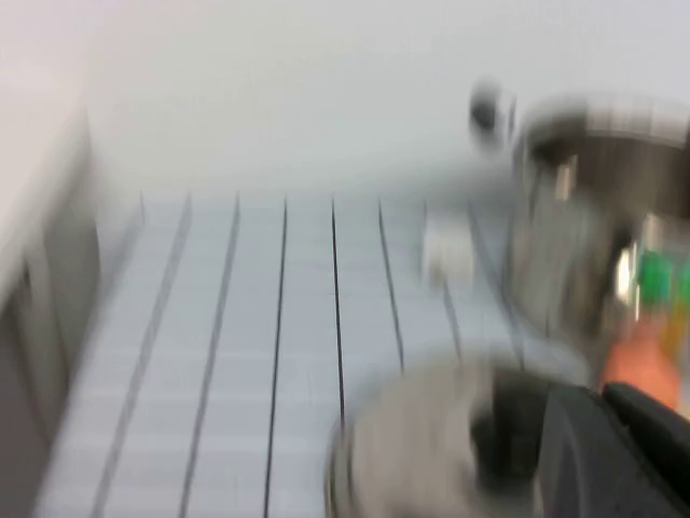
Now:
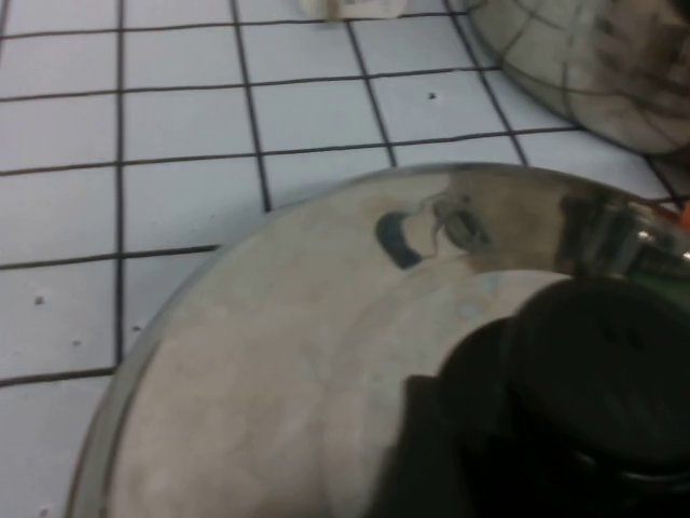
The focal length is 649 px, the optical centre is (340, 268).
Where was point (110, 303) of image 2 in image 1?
[339, 403]
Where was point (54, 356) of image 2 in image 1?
[319, 419]
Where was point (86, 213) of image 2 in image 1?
[325, 368]
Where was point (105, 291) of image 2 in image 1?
[336, 398]
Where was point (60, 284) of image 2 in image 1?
[319, 393]
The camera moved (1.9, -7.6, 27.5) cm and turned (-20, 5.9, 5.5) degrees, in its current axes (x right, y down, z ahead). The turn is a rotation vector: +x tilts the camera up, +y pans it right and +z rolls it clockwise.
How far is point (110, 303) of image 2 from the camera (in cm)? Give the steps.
Match in image 1: (339, 403)
Lens distortion: small
With the camera's turn undone = (339, 403) rotated by (20, -5.9, -5.5) degrees = (274, 177)
Parallax in x = 274 - 110 = 164 px
Pixels from centre = 274 - 340 = -66 px
Depth = (focal length * move right - pixels from centre * move ahead) / parallax = (649 * 1.9 - (-66) * 27.5) / 164 = (1233.1 - (-1815)) / 164 = 3048.1 / 164 = 18.6 cm
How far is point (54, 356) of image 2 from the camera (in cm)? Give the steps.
Match in image 1: (319, 419)
Lens distortion: small
With the camera's turn undone = (319, 419) rotated by (20, -5.9, -5.5) degrees = (256, 194)
Parallax in x = 256 - 54 = 202 px
Pixels from centre = 256 - 340 = -84 px
Depth = (focal length * move right - pixels from centre * move ahead) / parallax = (649 * 1.9 - (-84) * 27.5) / 202 = (1233.1 - (-2310)) / 202 = 3543.1 / 202 = 17.5 cm
